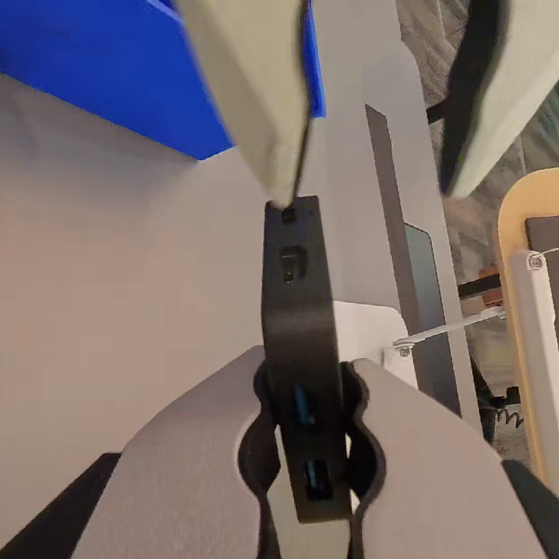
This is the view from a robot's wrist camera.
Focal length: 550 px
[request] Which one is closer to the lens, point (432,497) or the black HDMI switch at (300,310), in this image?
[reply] point (432,497)
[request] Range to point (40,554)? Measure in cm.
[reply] about 7.0 centimeters
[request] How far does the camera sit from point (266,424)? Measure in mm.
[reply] about 99 millimeters
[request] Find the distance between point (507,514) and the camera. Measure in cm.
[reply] about 7.4 centimeters
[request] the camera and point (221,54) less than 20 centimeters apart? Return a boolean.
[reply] true
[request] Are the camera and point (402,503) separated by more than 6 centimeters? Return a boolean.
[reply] true
